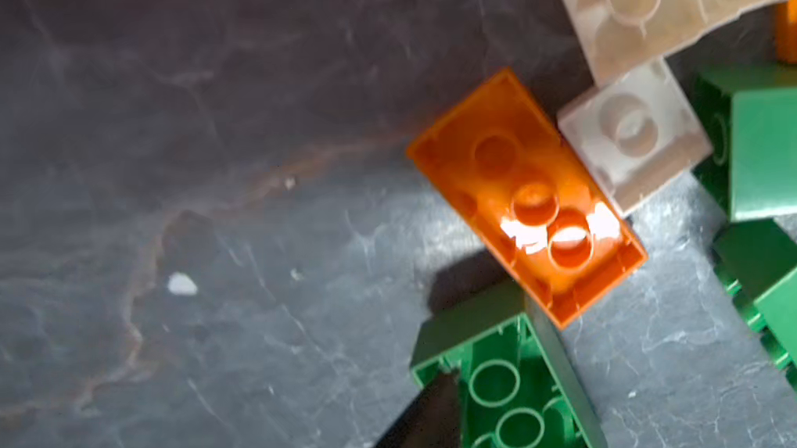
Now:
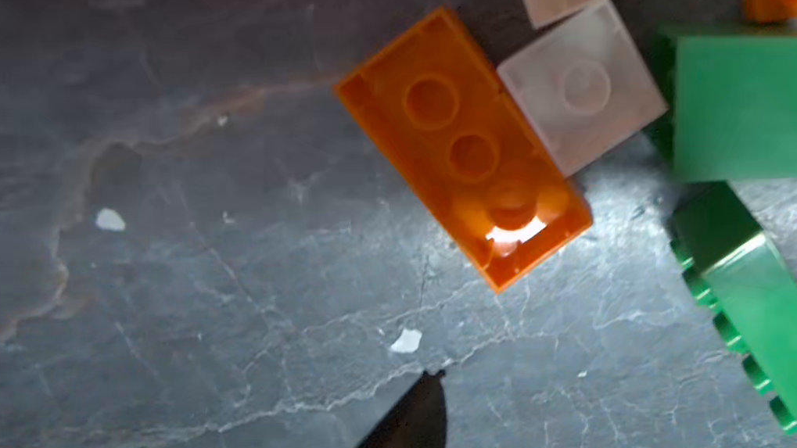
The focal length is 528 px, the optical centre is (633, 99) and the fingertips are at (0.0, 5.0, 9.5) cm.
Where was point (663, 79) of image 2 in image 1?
[710, 123]
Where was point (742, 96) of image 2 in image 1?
[790, 140]
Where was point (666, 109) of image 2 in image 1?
[713, 150]
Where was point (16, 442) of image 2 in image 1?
out of view
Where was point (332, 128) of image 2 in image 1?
[394, 183]
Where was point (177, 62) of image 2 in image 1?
[245, 129]
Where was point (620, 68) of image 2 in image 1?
[670, 115]
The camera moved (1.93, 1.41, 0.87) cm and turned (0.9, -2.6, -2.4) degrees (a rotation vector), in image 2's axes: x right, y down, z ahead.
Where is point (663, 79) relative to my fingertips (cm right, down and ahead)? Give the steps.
Same point in image 1: (710, 123)
Lens distortion: small
Corrected for the turn = (710, 123) rotated by (-0.9, 2.6, 2.4) degrees = (733, 135)
Shift in x = 733 − 663 = 70 px
Pixels from centre = 733 − 633 = 100 px
Depth = (focal length × move right − pixels from centre × move ahead) ÷ shift = (528 × 1.93 − 100 × 0.87) ÷ 70 = (1019.04 − 87) ÷ 70 = 932.04 ÷ 70 = 13.3 cm
Right of the camera = (x − centre x) × depth ÷ focal length = (663 − 633) × 13.3 ÷ 528 = 0.8 cm
Down from the camera = (y − centre y) × depth ÷ focal length = (79 − 99) × 13.3 ÷ 528 = -0.5 cm
From the fingertips = (right, down, depth) − fingertips = (0.8, -0.5, 13.3) − (0.0, 5.0, 9.5) = (0.8, -5.5, 3.8) cm
Between the fingers? no
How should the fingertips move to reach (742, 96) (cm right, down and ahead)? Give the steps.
Same point in image 1: (790, 140)
Lens distortion: small
Corrected for the turn = (790, 140) rotated by (-0.9, 2.6, 2.4) degrees = (815, 156)
Shift in x = 815 − 742 = 73 px
Pixels from centre = 815 − 633 = 182 px
Depth = (focal length × move right − pixels from centre × move ahead) ÷ shift = (528 × 1.93 − 182 × 0.87) ÷ 73 = (1019.04 − 158.34) ÷ 73 = 860.7 ÷ 73 = 11.8 cm
Right of the camera = (x − centre x) × depth ÷ focal length = (742 − 633) × 11.8 ÷ 528 = 2.4 cm
Down from the camera = (y − centre y) × depth ÷ focal length = (96 − 99) × 11.8 ÷ 528 = -0.1 cm
From the fingertips = (right, down, depth) − fingertips = (2.4, -0.1, 11.8) − (0.0, 5.0, 9.5) = (2.4, -5.1, 2.3) cm
Between the fingers? no
